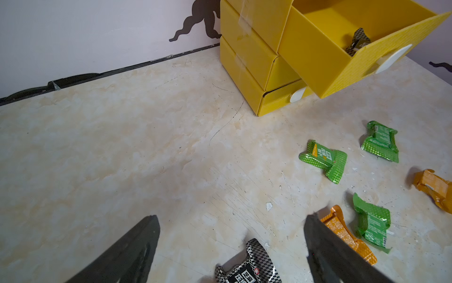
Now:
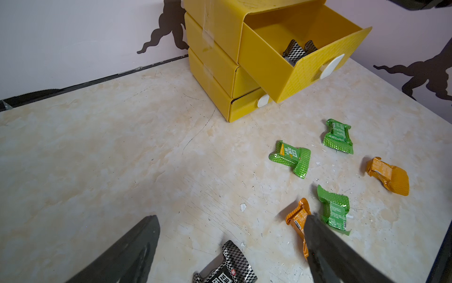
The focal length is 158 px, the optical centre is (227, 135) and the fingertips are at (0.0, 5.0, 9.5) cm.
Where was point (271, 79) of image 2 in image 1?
[318, 71]
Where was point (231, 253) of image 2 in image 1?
[255, 252]
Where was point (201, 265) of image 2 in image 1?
[224, 259]
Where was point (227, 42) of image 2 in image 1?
[266, 29]
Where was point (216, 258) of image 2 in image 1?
[239, 254]
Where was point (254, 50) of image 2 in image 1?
[301, 38]
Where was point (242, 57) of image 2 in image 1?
[283, 46]
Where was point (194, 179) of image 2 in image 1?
[219, 171]
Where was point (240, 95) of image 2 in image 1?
[273, 88]
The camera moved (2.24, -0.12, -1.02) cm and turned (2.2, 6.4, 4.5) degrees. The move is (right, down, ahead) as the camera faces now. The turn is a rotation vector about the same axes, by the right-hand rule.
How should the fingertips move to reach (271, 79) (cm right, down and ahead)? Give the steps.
Match in image 1: (318, 71)
Lens distortion: small
With the camera's turn undone = (318, 71) rotated by (-2.2, -6.4, -4.5) degrees = (290, 75)
Parallax in x = 290 − 271 = 19 px
Pixels from centre = 290 − 227 = 63 px
Depth = (focal length × move right − pixels from centre × move ahead) / parallax = (158 × 2.24 − 63 × (-1.02)) / 19 = (353.92 − (-64.26)) / 19 = 418.18 / 19 = 22.0 cm
Right of the camera ≈ 6.0 cm
Down from the camera ≈ -7.3 cm
Offset = (right, down, depth) − fingertips = (6.0, -7.3, 22.0) − (0.0, 5.0, 9.5) = (6.0, -12.3, 12.5) cm
Would closing now pinch that exact spot? no
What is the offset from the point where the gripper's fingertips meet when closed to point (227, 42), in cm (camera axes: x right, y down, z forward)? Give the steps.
Match in image 1: (266, 29)
Lens distortion: small, but non-square pixels can throw off triangulation
Depth by eye ≈ 26.0 cm
Right of the camera ≈ -0.1 cm
Down from the camera ≈ -14.2 cm
Offset = (right, down, depth) − fingertips = (-0.1, -14.2, 26.0) − (0.0, 5.0, 9.5) = (-0.1, -19.2, 16.5) cm
Would closing now pinch that exact spot? no
